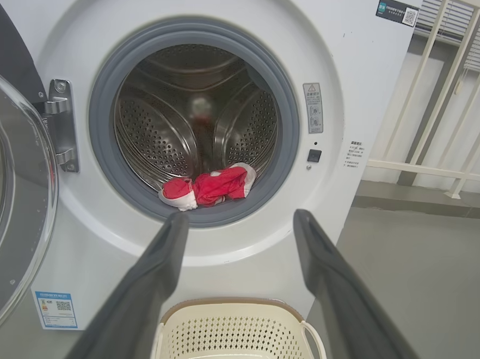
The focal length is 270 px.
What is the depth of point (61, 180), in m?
0.424
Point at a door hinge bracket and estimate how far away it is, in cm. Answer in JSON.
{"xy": [56, 117], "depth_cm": 37.4}
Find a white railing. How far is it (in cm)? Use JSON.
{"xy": [475, 2], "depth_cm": 110.5}
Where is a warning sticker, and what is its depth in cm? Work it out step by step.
Location: (311, 87)
Edge pixels: (311, 83), (316, 132)
Span in the image = √((316 - 311)² + (132 - 83)²) = 49 px
Physical span ≈ 7.9 cm
Distance = focal length · physical span / span in the image = 270 · 7.9 / 49 = 43.5 cm
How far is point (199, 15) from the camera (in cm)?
35.1
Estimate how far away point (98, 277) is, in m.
0.497
